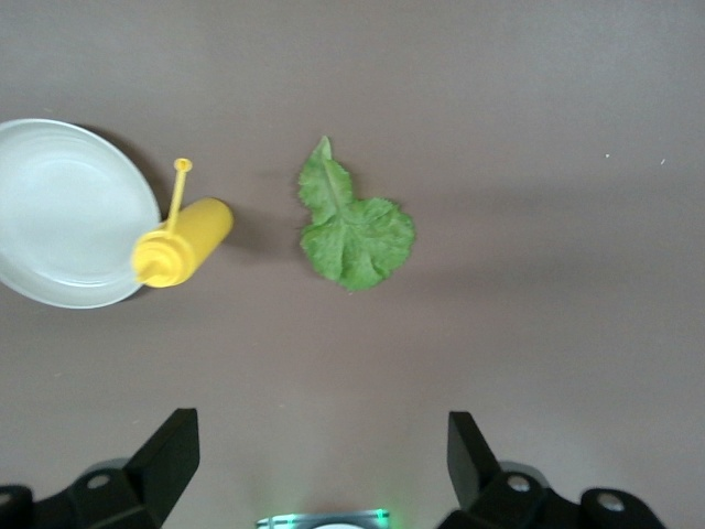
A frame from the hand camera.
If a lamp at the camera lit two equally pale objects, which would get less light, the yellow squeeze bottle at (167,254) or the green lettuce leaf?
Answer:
The green lettuce leaf.
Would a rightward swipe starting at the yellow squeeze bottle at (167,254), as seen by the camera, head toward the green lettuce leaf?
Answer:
Yes.
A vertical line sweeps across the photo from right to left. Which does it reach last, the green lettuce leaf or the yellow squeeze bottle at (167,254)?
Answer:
The yellow squeeze bottle.
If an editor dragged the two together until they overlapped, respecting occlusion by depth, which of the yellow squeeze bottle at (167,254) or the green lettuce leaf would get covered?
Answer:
The green lettuce leaf.
